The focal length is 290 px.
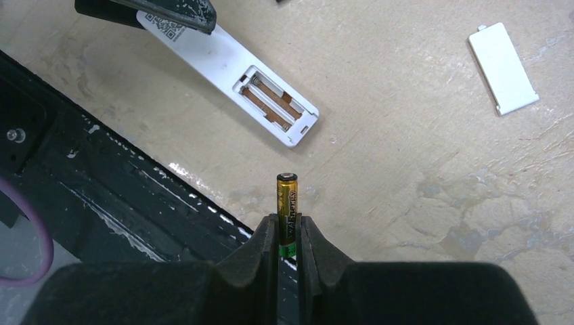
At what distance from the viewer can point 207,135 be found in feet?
0.804

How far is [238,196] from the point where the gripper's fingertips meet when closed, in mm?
103

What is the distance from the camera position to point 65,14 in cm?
26.4

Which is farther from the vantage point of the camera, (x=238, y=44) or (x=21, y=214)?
(x=21, y=214)

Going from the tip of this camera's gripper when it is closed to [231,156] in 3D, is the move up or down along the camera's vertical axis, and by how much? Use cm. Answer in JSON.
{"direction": "up", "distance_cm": 3.5}

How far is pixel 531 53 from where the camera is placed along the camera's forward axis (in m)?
0.205

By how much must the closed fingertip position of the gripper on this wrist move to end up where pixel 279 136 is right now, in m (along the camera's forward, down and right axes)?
(0.069, -0.048, -0.008)

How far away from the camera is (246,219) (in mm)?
241

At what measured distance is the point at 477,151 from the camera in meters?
0.212

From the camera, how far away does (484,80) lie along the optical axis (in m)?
0.210

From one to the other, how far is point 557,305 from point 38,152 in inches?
17.30

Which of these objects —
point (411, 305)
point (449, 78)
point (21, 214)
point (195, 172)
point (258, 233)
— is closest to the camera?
point (411, 305)

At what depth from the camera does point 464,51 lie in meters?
0.212

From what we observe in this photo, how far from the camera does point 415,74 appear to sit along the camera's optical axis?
217mm

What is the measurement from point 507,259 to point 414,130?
0.115 meters

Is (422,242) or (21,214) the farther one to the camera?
(21,214)

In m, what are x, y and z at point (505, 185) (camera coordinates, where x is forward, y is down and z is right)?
(0.209, 0.013, 0.154)

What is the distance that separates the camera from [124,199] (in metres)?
0.256

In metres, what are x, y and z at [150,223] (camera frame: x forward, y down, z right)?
(0.252, 0.049, -0.122)

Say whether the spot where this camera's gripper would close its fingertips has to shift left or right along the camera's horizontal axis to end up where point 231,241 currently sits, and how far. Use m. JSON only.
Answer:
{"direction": "left", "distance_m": 0.048}

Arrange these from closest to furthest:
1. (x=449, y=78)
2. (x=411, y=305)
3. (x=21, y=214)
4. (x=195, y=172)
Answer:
(x=411, y=305)
(x=449, y=78)
(x=195, y=172)
(x=21, y=214)

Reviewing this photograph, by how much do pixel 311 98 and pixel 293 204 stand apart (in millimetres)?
115

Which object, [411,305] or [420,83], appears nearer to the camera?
[411,305]

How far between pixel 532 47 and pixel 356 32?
12.3 cm

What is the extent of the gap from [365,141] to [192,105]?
0.145m

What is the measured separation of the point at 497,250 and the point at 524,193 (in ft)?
0.148

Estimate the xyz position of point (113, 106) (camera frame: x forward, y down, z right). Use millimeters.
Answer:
(259, -53, -159)
